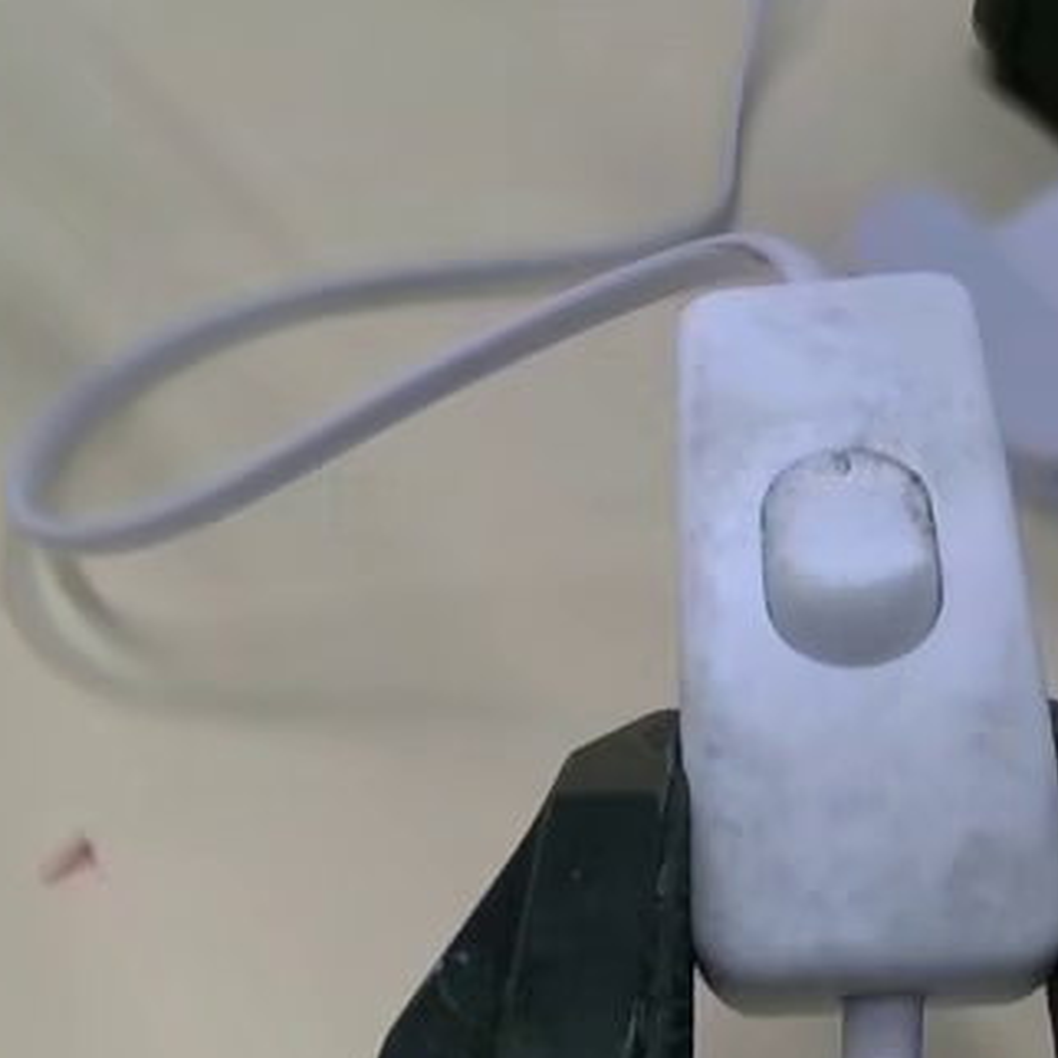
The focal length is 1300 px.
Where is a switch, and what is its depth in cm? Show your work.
Pixel: (865, 632)
Opposite edges: (762, 562), (939, 552)
Size in the image = √((939 − 762)² + (562 − 552)²) = 177 px
True size ≈ 1.2 cm
Distance = focal length × true size / size in the image = 1300 × 1.2 / 177 = 8.8 cm
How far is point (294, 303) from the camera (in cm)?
23.3
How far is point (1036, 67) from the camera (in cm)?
31.7
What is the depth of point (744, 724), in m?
0.083
